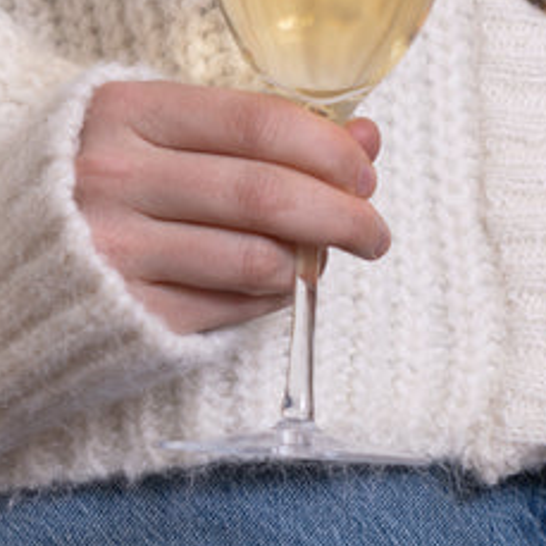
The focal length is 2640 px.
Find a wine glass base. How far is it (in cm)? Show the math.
Pixel: (284, 447)
Edges: (165, 442), (416, 461)
Apparent span = sqrt((416 - 165)**2 + (461 - 442)**2) = 252 px
Actual span ~ 6.9 cm
Depth = focal length * actual span / apparent span = 2640 * 6.9 / 252 = 72.3 cm
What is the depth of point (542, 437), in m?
0.820
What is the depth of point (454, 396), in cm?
82.5
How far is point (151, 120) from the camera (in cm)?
74.4
